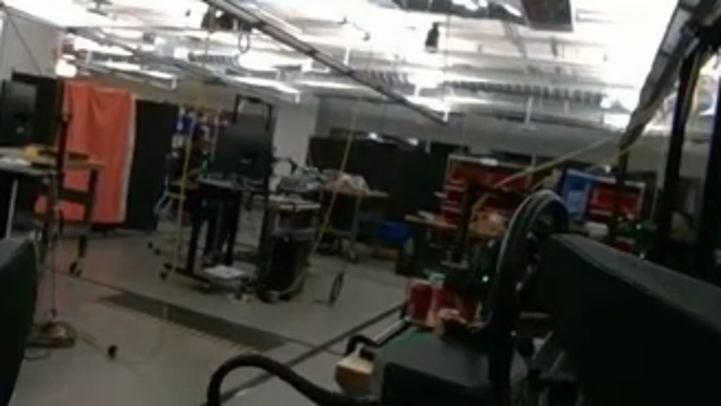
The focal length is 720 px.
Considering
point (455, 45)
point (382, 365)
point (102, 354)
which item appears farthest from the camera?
point (455, 45)

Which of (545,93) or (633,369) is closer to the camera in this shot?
(633,369)

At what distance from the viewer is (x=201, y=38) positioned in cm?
580.7

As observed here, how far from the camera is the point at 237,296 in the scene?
563.3cm

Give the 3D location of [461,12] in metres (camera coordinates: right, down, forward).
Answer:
(0.737, -1.438, 5.484)

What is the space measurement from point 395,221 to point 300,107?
1249 mm

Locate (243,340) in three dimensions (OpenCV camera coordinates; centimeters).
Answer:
(-76.8, 88.7, 463.3)

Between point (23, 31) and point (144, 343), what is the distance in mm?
2898

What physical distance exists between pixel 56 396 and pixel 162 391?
542 millimetres

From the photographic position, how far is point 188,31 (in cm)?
577.8

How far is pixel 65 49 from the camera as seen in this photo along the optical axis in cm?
562.8

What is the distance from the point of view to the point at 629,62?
5.775 metres

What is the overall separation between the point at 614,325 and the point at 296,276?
5939mm

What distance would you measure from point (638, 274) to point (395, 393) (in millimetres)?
242

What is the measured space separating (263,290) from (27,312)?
5.827m

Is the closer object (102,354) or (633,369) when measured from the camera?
(633,369)

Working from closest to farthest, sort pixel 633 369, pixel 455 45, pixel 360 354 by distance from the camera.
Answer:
1. pixel 633 369
2. pixel 360 354
3. pixel 455 45

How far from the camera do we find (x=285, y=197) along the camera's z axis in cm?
598.1

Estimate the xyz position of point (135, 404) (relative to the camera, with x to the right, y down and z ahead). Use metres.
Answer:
(-1.094, 0.981, 3.408)

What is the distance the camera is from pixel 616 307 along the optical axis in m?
0.097

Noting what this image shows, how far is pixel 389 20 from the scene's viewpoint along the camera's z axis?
5.795 meters

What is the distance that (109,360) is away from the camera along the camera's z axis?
12.740ft
